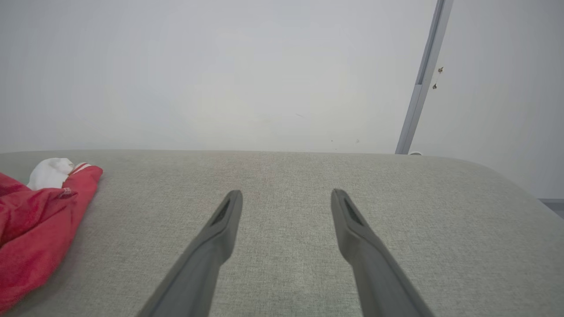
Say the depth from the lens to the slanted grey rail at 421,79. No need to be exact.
~52 centimetres
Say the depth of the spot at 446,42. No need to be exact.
~48 centimetres
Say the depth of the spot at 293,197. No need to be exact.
~26 centimetres
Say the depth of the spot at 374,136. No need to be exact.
~55 centimetres
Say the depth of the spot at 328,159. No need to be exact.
~36 centimetres
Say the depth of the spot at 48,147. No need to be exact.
~57 centimetres
